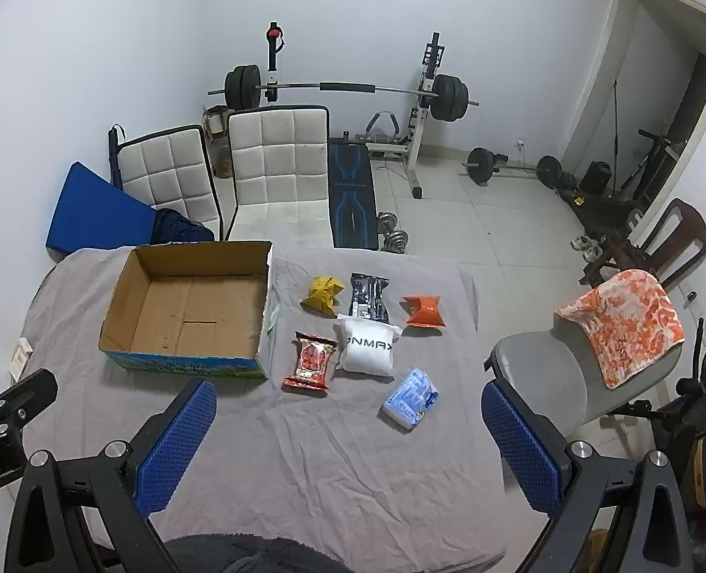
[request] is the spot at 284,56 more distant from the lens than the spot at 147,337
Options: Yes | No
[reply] Yes
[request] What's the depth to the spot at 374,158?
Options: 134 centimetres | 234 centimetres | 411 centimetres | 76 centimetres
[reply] 234 centimetres
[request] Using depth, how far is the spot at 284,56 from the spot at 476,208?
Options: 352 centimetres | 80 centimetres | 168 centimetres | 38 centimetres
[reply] 168 centimetres
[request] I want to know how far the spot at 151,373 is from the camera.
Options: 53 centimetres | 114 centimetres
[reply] 53 centimetres
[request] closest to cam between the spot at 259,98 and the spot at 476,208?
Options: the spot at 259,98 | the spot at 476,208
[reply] the spot at 259,98
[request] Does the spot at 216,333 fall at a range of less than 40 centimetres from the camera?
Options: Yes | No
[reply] No
